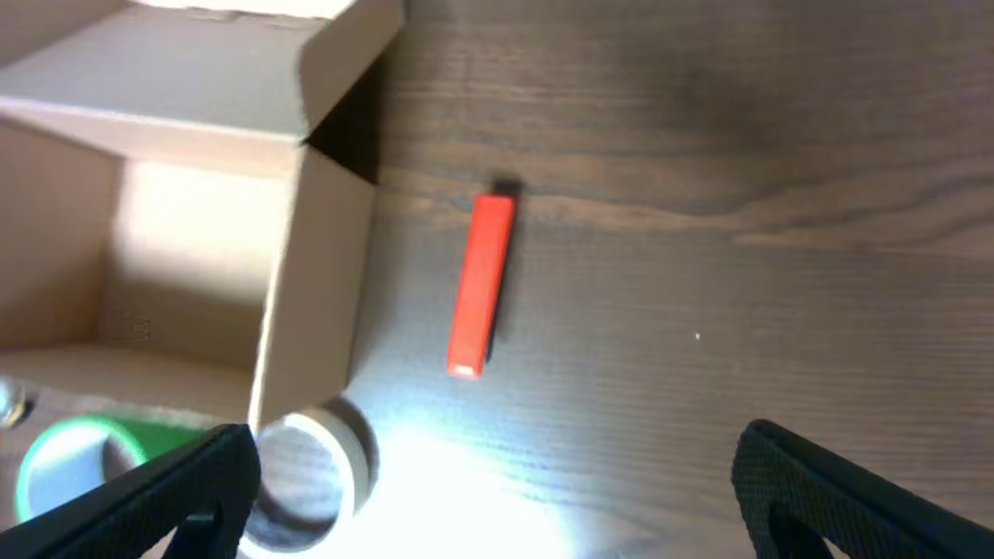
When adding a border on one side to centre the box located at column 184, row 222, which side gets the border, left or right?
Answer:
left
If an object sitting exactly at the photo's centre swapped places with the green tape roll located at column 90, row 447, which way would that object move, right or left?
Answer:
left
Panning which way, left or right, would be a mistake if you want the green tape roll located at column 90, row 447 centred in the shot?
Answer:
right
